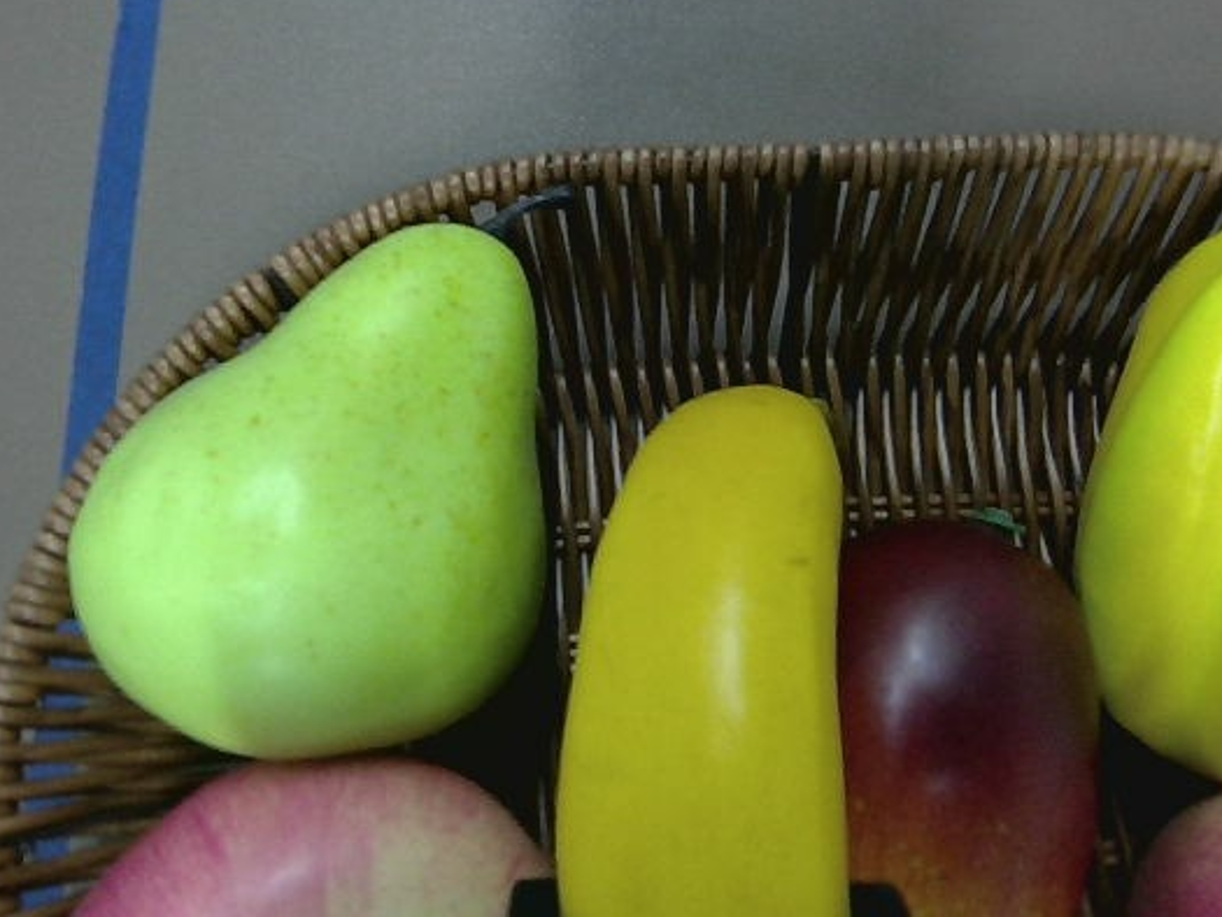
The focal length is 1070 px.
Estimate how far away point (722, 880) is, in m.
0.126
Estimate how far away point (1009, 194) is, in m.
0.207
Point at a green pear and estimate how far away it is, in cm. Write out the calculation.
Location: (308, 562)
Edges: (129, 694), (534, 392)
Size in the image = √((534 − 129)² + (694 − 392)²) = 505 px
Physical size ≈ 7.7 cm
Distance from the camera = focal length × physical size / size in the image = 1070 × 7.7 / 505 = 16.3 cm
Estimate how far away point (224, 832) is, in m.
0.157
